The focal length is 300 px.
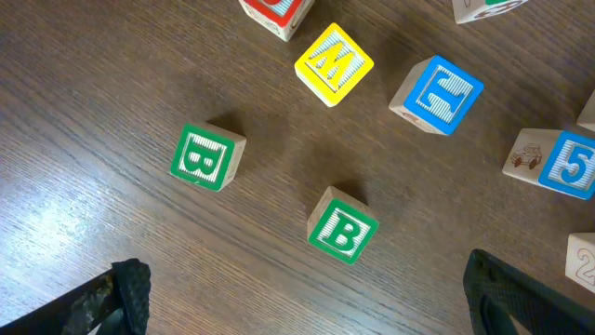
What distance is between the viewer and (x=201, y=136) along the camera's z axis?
0.16 m

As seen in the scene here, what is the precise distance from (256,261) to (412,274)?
4.17 inches

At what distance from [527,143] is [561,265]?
91 millimetres

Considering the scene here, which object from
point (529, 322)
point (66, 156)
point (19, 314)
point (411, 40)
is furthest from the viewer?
point (19, 314)

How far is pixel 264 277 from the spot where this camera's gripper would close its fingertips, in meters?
0.12

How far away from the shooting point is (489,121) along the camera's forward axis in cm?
18.4

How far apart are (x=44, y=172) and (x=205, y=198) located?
11.2 cm

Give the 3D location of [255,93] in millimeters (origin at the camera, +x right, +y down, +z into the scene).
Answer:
(-27, -46, 188)

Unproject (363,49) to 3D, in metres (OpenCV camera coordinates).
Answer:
(0.040, -0.071, 0.181)

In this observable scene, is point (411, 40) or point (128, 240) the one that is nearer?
point (411, 40)

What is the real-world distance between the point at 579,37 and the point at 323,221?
0.18 m

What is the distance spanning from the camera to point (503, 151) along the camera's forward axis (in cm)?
18.7

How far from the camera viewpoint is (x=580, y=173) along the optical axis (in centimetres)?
15.6

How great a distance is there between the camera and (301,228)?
0.20 m

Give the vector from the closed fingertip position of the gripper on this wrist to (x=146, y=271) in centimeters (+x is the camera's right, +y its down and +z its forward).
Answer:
(-4.3, -0.4, -0.8)

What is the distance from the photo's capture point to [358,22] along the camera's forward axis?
17.8 centimetres

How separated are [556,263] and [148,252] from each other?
27.5 cm

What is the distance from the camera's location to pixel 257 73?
18.6cm

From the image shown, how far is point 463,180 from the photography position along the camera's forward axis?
0.19 m

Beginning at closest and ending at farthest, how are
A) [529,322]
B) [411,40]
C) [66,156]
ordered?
[529,322] < [411,40] < [66,156]

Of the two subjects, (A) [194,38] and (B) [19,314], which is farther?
(B) [19,314]

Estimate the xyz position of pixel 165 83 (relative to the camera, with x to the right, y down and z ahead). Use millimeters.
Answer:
(-84, -54, 190)

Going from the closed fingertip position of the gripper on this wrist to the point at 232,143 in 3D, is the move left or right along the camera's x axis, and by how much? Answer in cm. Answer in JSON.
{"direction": "left", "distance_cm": 3.4}

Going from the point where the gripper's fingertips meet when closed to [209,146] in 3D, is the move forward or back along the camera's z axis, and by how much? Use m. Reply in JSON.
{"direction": "forward", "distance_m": 0.069}

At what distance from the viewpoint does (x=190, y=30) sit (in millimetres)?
184

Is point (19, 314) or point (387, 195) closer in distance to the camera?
point (387, 195)

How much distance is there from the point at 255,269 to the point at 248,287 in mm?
14
